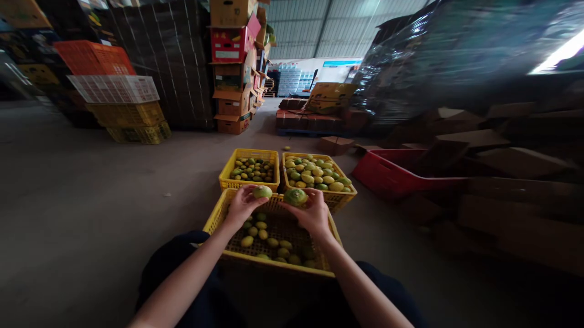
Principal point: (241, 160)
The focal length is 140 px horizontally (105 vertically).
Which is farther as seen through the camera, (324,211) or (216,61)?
(216,61)

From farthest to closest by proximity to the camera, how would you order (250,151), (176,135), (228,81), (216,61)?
(176,135) > (228,81) > (216,61) > (250,151)

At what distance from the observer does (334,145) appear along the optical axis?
1534mm

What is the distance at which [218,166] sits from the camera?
4.396ft

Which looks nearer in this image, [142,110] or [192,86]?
[142,110]

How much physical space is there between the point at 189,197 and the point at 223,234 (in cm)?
81.7

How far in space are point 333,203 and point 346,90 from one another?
2.174m

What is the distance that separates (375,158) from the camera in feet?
3.665

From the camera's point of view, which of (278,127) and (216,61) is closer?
(216,61)

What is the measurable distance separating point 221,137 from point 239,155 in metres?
0.865

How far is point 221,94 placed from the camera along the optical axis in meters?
1.761

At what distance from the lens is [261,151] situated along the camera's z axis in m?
1.212

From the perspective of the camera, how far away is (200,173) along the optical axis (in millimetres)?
1225

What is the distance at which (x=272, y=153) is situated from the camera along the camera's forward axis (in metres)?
1.197

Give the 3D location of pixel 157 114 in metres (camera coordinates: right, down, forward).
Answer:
(-1.052, -0.768, 1.806)

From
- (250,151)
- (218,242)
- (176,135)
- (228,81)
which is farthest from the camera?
(176,135)

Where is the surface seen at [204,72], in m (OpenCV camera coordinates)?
(-0.420, -1.318, 1.631)

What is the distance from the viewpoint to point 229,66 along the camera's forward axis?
156.6 cm

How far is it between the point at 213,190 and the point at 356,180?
1.215m

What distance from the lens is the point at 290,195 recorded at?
0.333 metres

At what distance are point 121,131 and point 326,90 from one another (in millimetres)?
2765

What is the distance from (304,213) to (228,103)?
1.939m

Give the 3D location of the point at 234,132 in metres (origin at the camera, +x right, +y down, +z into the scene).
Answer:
(-0.110, -0.527, 2.049)
